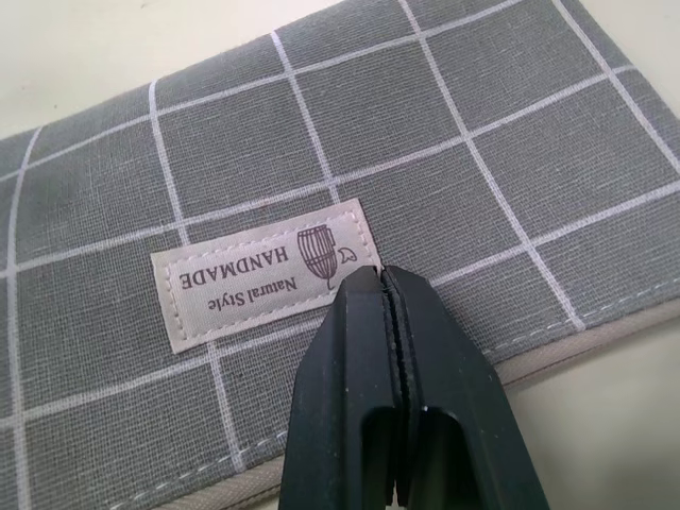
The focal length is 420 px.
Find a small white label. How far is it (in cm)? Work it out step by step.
Position in the image: (264, 273)
Edge pixels: (160, 304), (373, 240)
Apparent size = sqrt((373 - 160)^2 + (304 - 240)^2) = 222 px
True size ≈ 5.5 cm
Distance from the camera = focal length * true size / apparent size = 420 * 5.5 / 222 = 10.4 cm
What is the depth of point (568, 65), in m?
0.115
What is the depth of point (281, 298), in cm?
10.3
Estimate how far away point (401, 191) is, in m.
0.109
